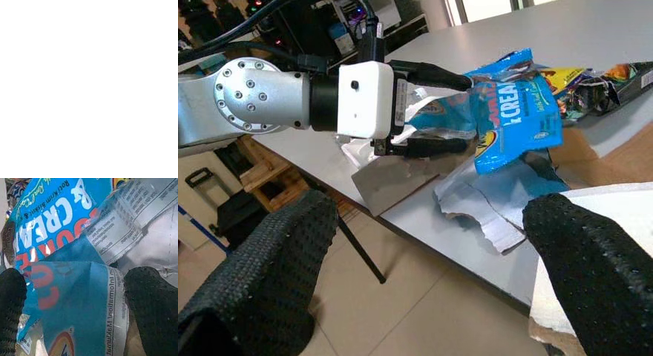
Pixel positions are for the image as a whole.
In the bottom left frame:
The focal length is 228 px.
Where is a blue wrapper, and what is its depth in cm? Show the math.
Location: (67, 270)
Edges: (42, 329), (127, 329)
Apparent size = 127 - 42 = 85 px
Actual size ≈ 3.9 cm
Distance = focal length · actual size / apparent size = 228 · 3.9 / 85 = 10.5 cm
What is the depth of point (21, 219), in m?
0.150
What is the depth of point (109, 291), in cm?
10.5
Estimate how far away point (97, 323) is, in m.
0.106
